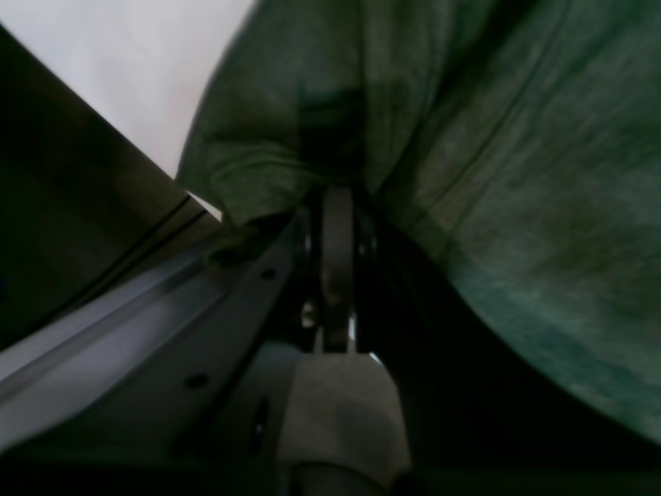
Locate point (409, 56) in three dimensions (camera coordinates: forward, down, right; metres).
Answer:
(0.104, -0.053, 0.022)

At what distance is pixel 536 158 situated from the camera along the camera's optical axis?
0.342 feet

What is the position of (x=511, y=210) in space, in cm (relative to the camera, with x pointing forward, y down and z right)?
(11.1, -1.1, 5.4)

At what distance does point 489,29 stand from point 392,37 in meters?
0.025

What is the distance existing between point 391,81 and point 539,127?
4.3 cm

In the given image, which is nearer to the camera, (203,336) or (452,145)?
(203,336)

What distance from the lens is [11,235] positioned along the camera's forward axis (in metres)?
1.377

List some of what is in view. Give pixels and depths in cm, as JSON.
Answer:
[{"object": "table", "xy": [129, 69], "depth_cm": 16.3}, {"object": "t-shirt", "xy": [522, 173], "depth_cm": 10.6}]

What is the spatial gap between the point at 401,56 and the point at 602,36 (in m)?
0.049

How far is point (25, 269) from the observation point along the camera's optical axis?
56.27 inches

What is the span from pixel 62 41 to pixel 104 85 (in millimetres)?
26

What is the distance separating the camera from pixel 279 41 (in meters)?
0.116

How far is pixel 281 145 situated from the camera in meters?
0.129

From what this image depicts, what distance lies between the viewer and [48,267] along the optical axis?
138.4 centimetres

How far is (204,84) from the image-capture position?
153mm

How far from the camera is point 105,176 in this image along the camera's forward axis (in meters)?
1.135

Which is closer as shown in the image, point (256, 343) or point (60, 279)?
point (256, 343)

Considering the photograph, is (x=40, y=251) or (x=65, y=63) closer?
(x=65, y=63)
